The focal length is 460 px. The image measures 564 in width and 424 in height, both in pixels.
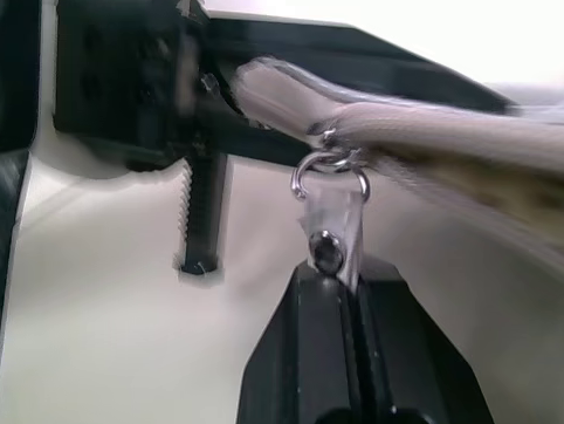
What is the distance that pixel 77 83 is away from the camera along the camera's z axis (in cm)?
10.6

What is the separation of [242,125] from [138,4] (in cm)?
3.5

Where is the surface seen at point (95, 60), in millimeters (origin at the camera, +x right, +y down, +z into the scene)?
(-42, -34, 105)

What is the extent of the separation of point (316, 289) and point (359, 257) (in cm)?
1.0

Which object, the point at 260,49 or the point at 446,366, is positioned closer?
the point at 446,366

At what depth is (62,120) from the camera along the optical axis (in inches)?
4.27

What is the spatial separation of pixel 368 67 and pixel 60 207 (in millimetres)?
226

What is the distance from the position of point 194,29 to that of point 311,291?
0.230ft

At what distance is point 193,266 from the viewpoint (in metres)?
0.12

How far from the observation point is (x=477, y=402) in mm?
59

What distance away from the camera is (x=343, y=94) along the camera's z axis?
88 millimetres

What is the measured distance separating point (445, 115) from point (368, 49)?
0.03 m

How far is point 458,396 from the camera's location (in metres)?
0.06

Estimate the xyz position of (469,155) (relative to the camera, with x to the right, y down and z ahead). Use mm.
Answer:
(27, -8, 64)

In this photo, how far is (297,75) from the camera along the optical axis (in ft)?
0.30

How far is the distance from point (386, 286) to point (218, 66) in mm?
70

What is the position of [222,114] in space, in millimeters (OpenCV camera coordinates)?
(-15, -24, 115)

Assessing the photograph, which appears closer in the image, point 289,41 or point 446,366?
point 446,366

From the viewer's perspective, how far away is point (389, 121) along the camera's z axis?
0.237ft

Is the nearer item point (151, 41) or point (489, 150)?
point (489, 150)

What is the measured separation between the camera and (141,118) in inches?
4.21
